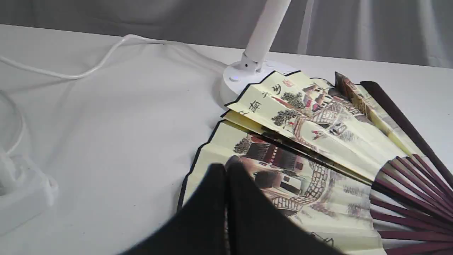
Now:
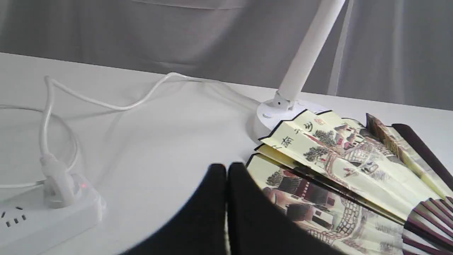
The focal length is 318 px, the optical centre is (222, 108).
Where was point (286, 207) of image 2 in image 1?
[254, 175]
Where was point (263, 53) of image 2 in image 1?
[231, 11]
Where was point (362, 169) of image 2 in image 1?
[330, 131]
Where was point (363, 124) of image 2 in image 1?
[332, 84]
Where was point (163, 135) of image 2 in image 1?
[122, 105]
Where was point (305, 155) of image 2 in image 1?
[273, 119]
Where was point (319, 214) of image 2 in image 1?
[287, 180]
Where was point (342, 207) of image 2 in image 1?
[310, 171]
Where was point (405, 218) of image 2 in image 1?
[373, 178]
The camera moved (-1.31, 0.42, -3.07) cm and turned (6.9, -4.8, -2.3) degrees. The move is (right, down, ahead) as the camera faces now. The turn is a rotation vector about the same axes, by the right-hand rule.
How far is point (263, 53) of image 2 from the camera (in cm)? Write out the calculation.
Match in image 1: (231, 11)
Lens distortion: small
With the camera's turn undone = (231, 11) rotated by (-6.9, 4.8, 2.3) degrees = (260, 52)
Parallax in x = 260 - 263 = -3 px, too small to triangulate
Estimated depth ≈ 123.7 cm
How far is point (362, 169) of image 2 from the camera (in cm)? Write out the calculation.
Match in image 1: (330, 131)
Lens distortion: small
With the camera's turn undone = (330, 131) rotated by (-6.9, 4.8, 2.3) degrees = (361, 177)
Parallax in y = 177 - 169 = 8 px, too small to triangulate
Estimated depth ≈ 42.8 cm
